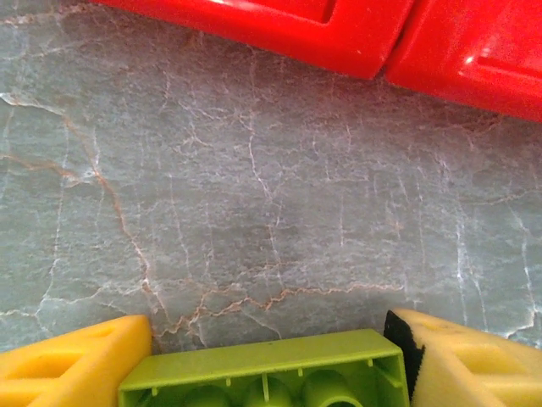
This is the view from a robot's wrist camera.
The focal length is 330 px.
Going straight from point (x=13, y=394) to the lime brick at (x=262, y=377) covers 4.9 centimetres.
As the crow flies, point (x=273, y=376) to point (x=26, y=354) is 5.4 centimetres.
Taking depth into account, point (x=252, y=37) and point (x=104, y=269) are 7.5 centimetres apart.
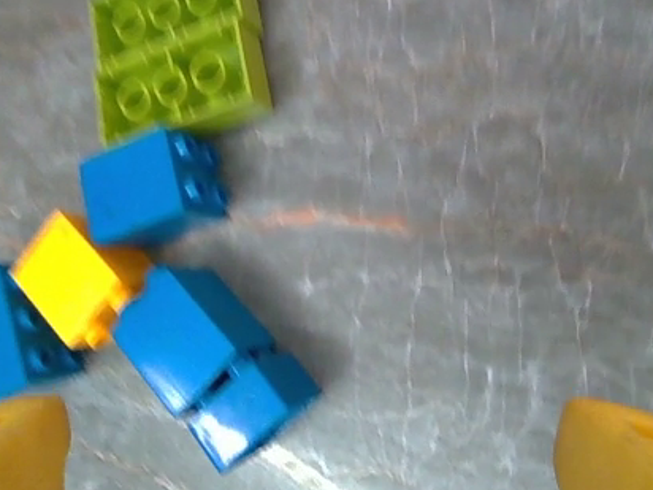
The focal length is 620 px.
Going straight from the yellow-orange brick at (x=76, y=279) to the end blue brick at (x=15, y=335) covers 3.4 centimetres.
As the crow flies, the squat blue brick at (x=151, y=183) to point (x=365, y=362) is 9.6 centimetres.
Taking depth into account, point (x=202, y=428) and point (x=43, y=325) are 8.0 centimetres apart.
